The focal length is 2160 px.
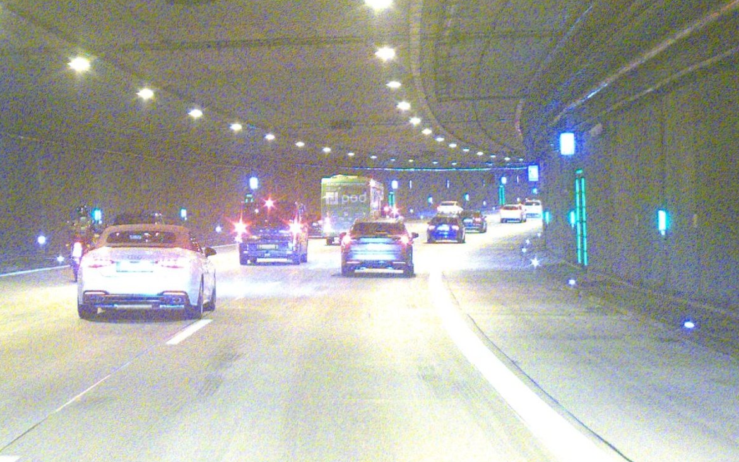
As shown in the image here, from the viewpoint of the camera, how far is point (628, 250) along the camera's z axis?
46.7 meters

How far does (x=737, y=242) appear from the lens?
101 feet

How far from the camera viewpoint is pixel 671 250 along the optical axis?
126 feet

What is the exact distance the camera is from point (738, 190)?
30.6 metres

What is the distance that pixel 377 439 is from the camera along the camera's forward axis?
14.7 meters

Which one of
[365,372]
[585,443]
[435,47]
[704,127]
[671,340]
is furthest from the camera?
[435,47]

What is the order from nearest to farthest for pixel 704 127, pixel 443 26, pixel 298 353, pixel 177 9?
pixel 298 353 → pixel 704 127 → pixel 177 9 → pixel 443 26

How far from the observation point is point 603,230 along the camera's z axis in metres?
55.4

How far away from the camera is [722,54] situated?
3163cm

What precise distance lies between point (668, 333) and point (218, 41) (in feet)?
63.1

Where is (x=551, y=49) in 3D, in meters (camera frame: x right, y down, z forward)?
(4.16, -4.12, 49.55)

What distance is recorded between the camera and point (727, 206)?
31.6 metres

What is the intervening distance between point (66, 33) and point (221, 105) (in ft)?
93.0

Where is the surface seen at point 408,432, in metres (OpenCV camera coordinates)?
(0.28, 1.41, 15.30)

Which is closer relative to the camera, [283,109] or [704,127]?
[704,127]

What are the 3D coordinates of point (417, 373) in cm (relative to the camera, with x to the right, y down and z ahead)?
(46, 135, 2061)

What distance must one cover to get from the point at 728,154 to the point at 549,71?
26.1 meters

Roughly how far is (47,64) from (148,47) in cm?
450

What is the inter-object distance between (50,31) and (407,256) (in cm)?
1444

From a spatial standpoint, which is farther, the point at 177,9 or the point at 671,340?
the point at 177,9

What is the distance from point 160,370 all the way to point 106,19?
61.0ft

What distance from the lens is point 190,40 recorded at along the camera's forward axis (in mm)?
43187

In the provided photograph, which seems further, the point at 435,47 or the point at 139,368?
the point at 435,47
